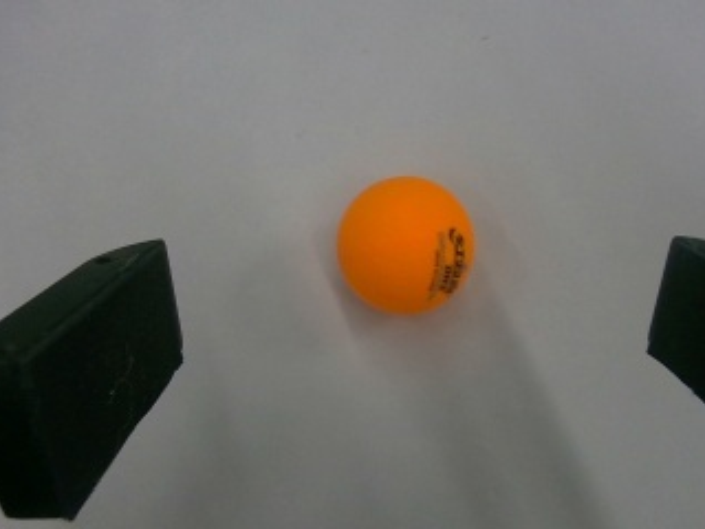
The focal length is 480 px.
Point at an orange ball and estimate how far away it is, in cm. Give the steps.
Position in the image: (406, 243)
Edge pixels: (338, 244), (472, 244)
Size in pixels = 472 − 338 = 134 px
True size ≈ 3.7 cm
Distance from the camera = focal length × true size ÷ size in pixels = 480 × 3.7 ÷ 134 = 13.3 cm
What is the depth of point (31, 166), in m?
0.17
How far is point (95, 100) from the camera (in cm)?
18.1
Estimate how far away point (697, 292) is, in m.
0.08
